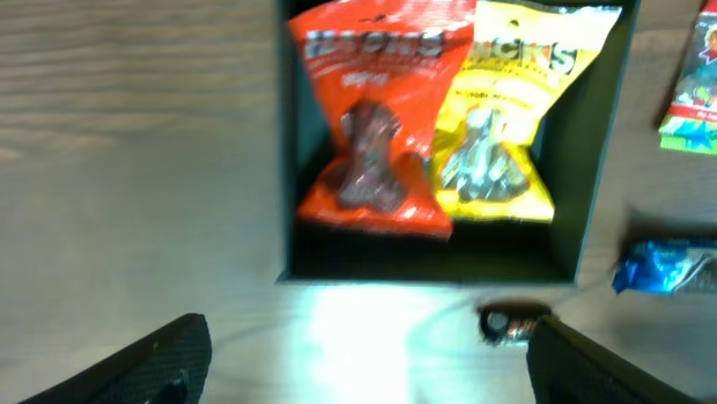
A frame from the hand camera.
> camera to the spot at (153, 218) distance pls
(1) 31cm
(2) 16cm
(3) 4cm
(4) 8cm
(1)
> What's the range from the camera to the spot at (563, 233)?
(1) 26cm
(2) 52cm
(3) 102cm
(1)
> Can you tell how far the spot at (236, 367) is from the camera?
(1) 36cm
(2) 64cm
(1)
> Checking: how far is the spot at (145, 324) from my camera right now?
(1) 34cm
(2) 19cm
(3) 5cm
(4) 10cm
(1)
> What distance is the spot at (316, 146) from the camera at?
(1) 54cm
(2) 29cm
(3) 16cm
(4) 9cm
(2)
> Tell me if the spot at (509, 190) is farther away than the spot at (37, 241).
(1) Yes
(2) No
(2)
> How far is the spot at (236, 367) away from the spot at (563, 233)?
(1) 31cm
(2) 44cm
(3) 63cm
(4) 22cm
(1)
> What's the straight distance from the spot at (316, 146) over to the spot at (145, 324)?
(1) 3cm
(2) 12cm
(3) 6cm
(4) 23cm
(4)
